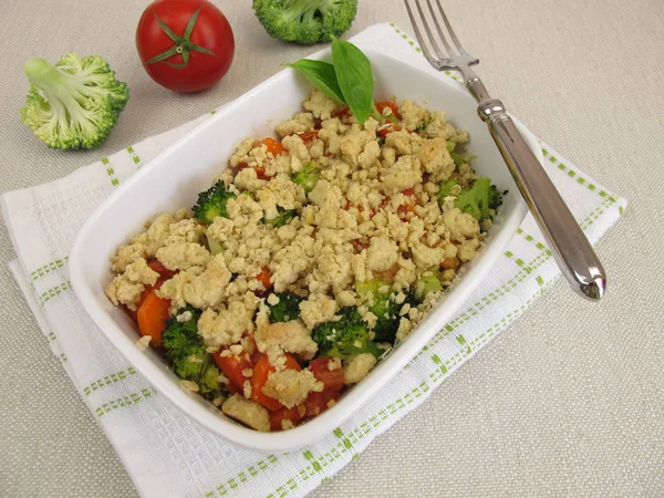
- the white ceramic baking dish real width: 6 inches.
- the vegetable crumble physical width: 5 inches.
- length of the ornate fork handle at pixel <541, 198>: 4 inches.
